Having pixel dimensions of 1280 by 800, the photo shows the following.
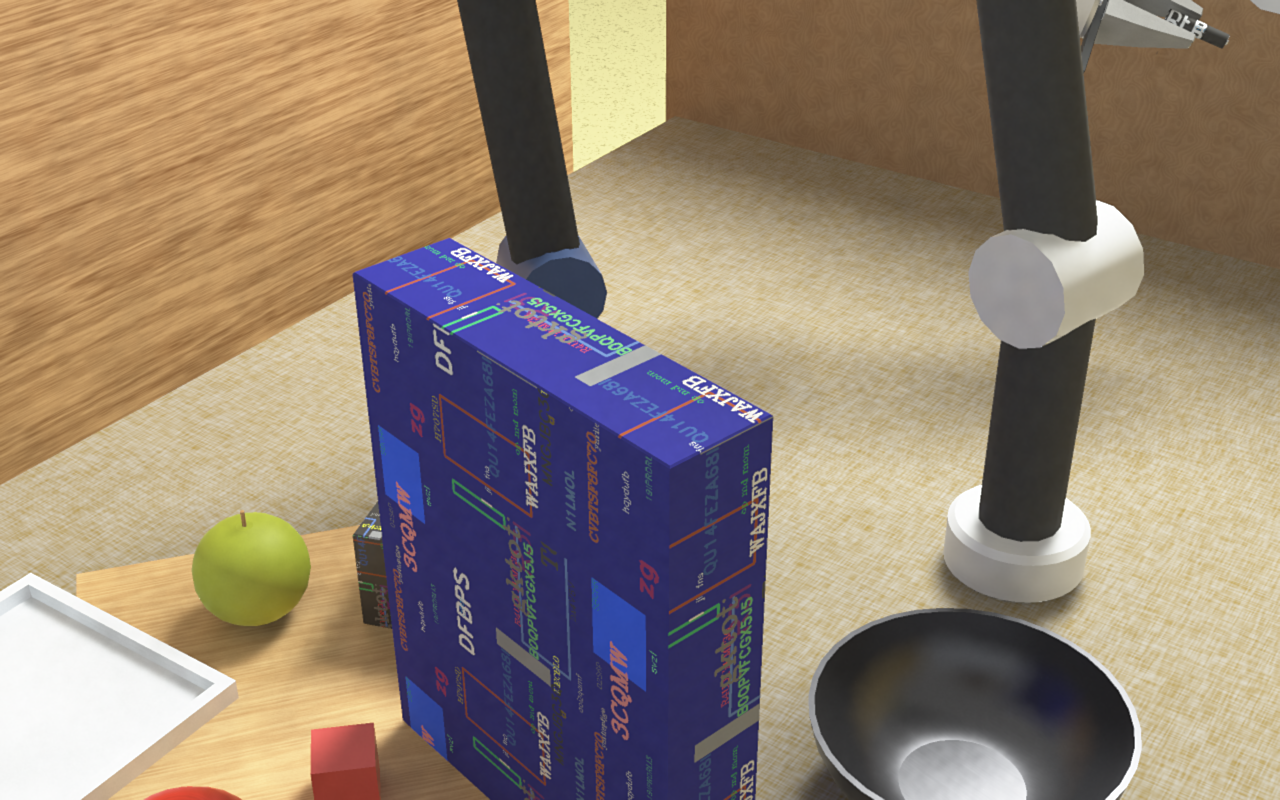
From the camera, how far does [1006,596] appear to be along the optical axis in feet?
3.037

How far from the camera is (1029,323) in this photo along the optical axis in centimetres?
84.0

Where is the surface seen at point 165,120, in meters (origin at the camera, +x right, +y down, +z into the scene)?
(-0.376, -0.222, 1.249)

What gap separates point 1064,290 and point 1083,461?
274mm

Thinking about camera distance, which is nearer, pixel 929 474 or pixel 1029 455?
pixel 1029 455

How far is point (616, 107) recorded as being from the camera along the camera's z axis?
10.938 ft

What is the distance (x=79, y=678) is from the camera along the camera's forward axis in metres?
0.873

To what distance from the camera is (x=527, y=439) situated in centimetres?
64.2

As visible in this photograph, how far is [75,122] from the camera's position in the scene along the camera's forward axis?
118.0 centimetres

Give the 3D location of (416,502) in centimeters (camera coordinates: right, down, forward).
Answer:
(-10.5, 4.8, 74.0)

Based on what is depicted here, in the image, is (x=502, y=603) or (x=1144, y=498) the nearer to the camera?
(x=502, y=603)

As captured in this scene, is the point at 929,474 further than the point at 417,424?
Yes

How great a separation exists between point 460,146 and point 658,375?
98.2cm

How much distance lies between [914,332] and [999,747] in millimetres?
453

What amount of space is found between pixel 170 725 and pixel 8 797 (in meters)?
0.085

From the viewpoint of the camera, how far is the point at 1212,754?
0.824 meters

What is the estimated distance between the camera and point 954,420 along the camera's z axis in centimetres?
110.3
